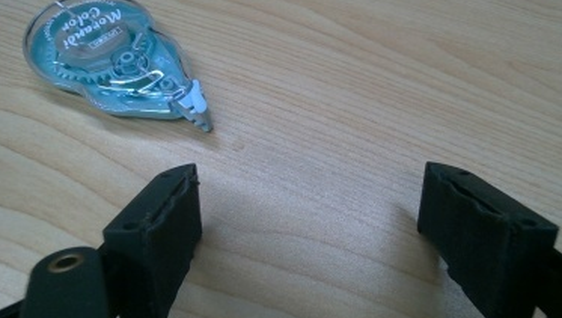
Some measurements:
Weighing the spot at pixel (365, 23) against the dispenser at (116, 59) for camera distance, the nearer is the dispenser at (116, 59).
Of the two, the spot at pixel (485, 219) and the spot at pixel (39, 222), the one nearest the camera is the spot at pixel (485, 219).
Measured from the camera, the farther of the spot at pixel (395, 62) and the spot at pixel (115, 181) is the spot at pixel (395, 62).
The spot at pixel (140, 26) is at a depth of 13 cm.
Relative to the camera, the spot at pixel (134, 128) sits at a depth of 13 cm.
Straight-line distance, the spot at pixel (134, 128) to the dispenser at (116, 59): 3 cm.
